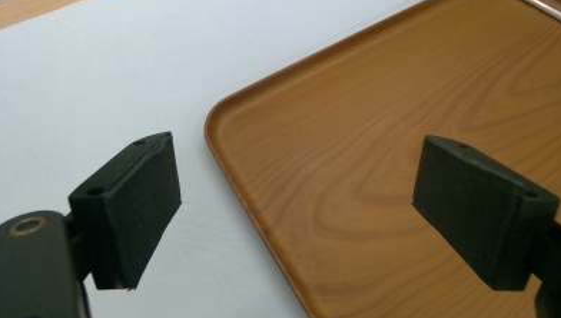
Q: Roughly how far is the wooden tray at <402, 131> from pixel <120, 92> in the actual scene? [cm] Don't use digits.
A: Twenty-five centimetres
Q: Roughly how far is pixel <261, 165> from pixel <248, 133> in the actual scene? [cm] Don't use digits.
A: Three centimetres
Q: Roughly how far is pixel <191, 37> from pixel <202, 265> in the actual scene? [cm] Don't use digits.
A: Twenty-two centimetres
Q: Roughly how far is pixel <120, 143> from pixel <464, 228> in the actual scene? [cm] Don't use digits.
A: Twenty-five centimetres
Q: What's the distance from my viewpoint to the wooden tray at <402, 131>? [cm] Don't use digits.
A: Twenty-five centimetres
Q: Where along the depth axis is pixel <248, 133>, counting from the camera? [cm] Don't use digits.
A: Twenty-five centimetres
Q: Say the depth of pixel <202, 265>. [cm] Don't use digits.
A: Twenty-one centimetres
Q: So how far away from us is pixel <261, 165> in this picture? [cm] Don't use digits.
A: Twenty-four centimetres
